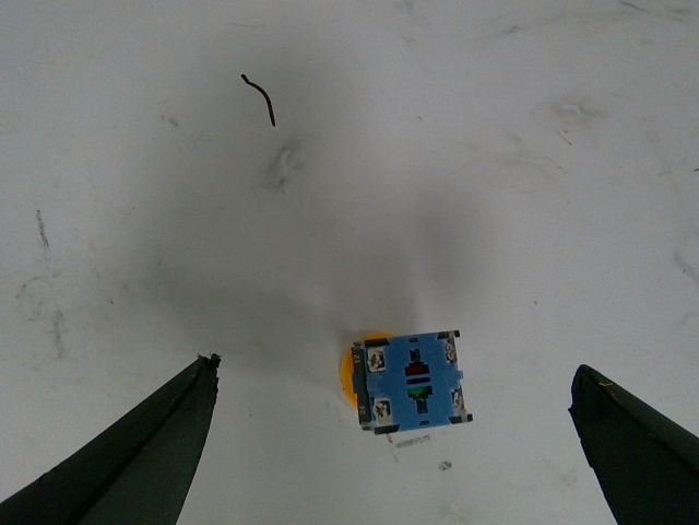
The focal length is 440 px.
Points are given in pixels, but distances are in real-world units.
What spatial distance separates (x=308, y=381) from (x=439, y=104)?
16.5 centimetres

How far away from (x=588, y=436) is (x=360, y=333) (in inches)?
5.01

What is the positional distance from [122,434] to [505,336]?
188 mm

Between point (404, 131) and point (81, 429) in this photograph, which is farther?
point (404, 131)

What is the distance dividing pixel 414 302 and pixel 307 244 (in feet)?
0.199

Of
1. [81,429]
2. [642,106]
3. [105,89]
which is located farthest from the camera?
[642,106]

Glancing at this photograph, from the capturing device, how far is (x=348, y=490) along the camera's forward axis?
0.645ft

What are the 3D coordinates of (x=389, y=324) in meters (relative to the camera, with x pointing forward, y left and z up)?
(0.214, -0.019, -0.027)

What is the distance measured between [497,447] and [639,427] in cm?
14.1

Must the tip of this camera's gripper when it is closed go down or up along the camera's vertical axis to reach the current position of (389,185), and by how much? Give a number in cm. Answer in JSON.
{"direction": "up", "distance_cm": 6.5}

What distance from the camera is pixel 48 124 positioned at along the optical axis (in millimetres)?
217

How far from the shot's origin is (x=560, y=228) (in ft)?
0.774

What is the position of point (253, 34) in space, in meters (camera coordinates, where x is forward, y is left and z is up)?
(0.240, 0.053, 0.130)

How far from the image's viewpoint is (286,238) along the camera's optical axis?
21.8 cm

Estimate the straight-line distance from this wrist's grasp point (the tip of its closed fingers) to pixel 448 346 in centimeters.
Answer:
4.7

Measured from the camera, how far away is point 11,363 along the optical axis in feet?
0.632

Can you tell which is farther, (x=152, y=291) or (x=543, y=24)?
(x=543, y=24)

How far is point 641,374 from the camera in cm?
22.4

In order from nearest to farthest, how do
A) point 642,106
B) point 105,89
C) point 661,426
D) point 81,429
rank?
point 661,426 → point 81,429 → point 105,89 → point 642,106

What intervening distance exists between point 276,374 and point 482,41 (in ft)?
0.727

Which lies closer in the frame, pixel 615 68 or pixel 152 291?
pixel 152 291

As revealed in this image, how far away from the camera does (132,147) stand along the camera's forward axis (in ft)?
0.719

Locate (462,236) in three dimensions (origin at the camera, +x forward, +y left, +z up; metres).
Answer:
(0.228, -0.059, 0.017)

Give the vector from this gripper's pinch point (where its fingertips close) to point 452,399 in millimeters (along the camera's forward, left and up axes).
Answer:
(37, -24, -20)

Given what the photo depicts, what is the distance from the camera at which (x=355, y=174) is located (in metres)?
0.229

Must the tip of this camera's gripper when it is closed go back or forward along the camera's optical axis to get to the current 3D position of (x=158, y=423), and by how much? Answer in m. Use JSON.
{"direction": "back", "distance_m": 0.026}

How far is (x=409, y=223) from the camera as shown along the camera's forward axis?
0.227 metres
